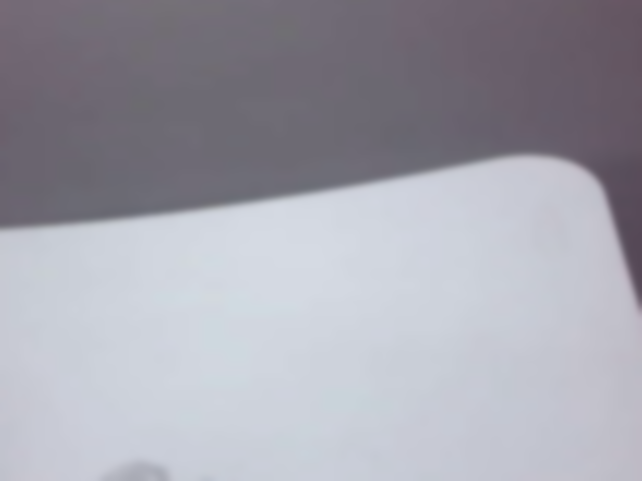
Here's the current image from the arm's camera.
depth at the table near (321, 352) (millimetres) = 372
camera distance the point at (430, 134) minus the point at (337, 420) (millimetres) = 462
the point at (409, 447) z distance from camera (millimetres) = 319
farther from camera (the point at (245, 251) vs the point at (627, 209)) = point at (627, 209)
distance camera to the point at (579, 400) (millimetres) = 320
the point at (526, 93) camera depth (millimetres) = 752
